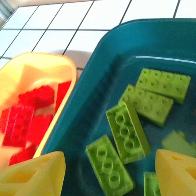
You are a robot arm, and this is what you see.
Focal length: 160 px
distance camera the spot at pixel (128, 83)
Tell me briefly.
About 0.247 metres from the camera.
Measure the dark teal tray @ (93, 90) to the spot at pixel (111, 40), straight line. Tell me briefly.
approx 0.075 metres
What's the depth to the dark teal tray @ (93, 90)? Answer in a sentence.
The depth is 0.224 metres.
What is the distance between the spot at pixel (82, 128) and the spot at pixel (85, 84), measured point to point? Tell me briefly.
Approximately 0.059 metres.
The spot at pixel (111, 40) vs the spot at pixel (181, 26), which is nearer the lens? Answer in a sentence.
It's the spot at pixel (181, 26).
